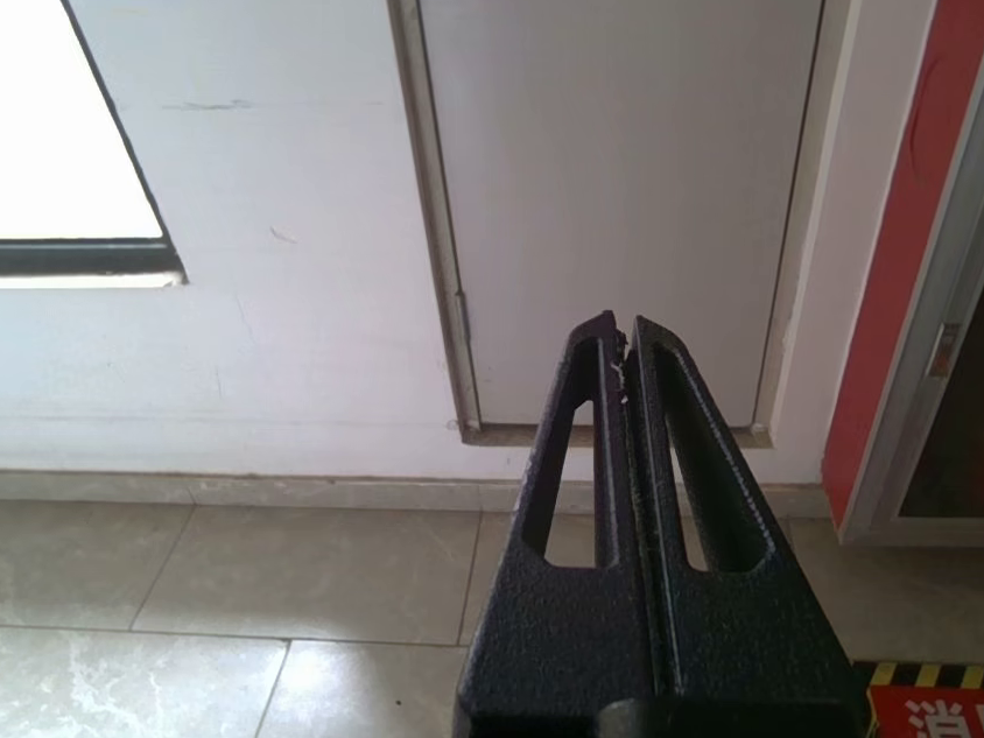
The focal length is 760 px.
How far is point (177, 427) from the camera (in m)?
1.451
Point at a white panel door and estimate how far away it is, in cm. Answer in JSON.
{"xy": [612, 180], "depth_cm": 108.9}
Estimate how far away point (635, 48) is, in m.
0.969
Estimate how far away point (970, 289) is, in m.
0.917
